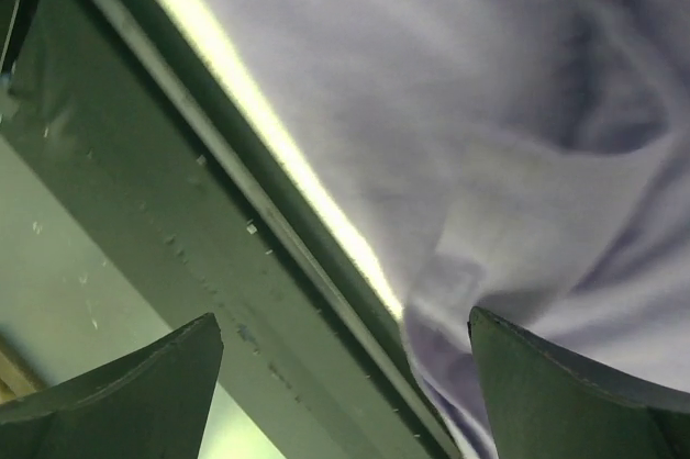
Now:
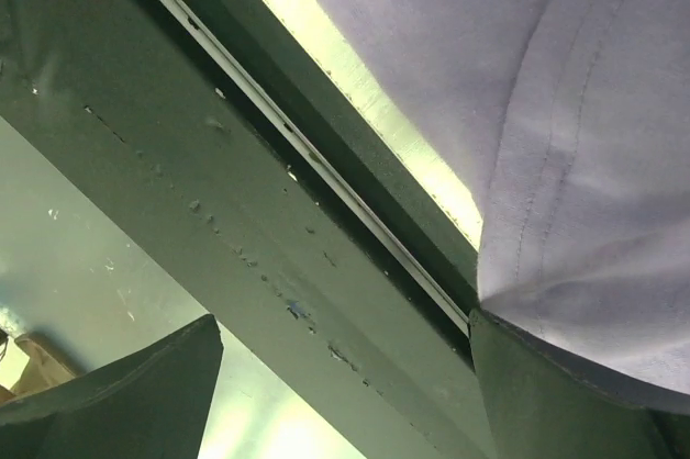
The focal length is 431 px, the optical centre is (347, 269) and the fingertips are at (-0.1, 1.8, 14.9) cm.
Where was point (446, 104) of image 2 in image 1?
[362, 200]
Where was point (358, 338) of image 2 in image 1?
[293, 361]
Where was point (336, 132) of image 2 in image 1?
[286, 203]
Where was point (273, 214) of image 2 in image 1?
[233, 255]
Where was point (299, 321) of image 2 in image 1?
[246, 343]
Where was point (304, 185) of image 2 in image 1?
[260, 236]
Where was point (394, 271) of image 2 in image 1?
[325, 310]
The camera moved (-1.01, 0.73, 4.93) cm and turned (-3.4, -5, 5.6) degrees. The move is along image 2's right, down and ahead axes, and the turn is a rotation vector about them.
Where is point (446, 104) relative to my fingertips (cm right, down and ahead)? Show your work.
In image 1: (362, 200)
Lens distortion: small
Without the rotation = (362, 200) rotated by (3.4, 5, -5.6) degrees = (392, 170)
Parallax in y = 170 - 104 = 66 px
Pixels from centre = 170 - 269 = -99 px
Depth = (focal length * move down - pixels from centre * move ahead) / parallax = (431 * 0.73 - (-99) * 4.93) / 66 = (314.63 - (-488.07)) / 66 = 802.7 / 66 = 12.2 cm
Right of the camera = (x - centre x) * depth / focal length = (446 - 347) * 12.2 / 431 = 2.8 cm
Down from the camera = (y - centre y) * depth / focal length = (104 - 269) * 12.2 / 431 = -4.7 cm
From the fingertips = (right, down, depth) - fingertips = (2.8, -4.7, 12.2) - (-0.1, 1.8, 14.9) = (2.9, -6.5, -2.7) cm
Between the fingers? no
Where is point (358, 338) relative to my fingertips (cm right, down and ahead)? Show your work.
In image 1: (293, 361)
Lens distortion: small
Without the rotation = (293, 361) rotated by (3.4, 5, -5.6) degrees = (339, 337)
Parallax in x = 339 - 358 = -19 px
Pixels from centre = 339 - 347 = -8 px
Depth = (focal length * move right - pixels from centre * move ahead) / parallax = (431 * (-1.01) - (-8) * 4.93) / (-19) = (-435.31 - (-39.44)) / (-19) = -395.87 / (-19) = 20.8 cm
Right of the camera = (x - centre x) * depth / focal length = (358 - 347) * 20.8 / 431 = 0.5 cm
Down from the camera = (y - centre y) * depth / focal length = (338 - 269) * 20.8 / 431 = 3.3 cm
From the fingertips = (right, down, depth) - fingertips = (0.5, 3.3, 20.8) - (-0.1, 1.8, 14.9) = (0.6, 1.5, 5.9) cm
Between the fingers? no
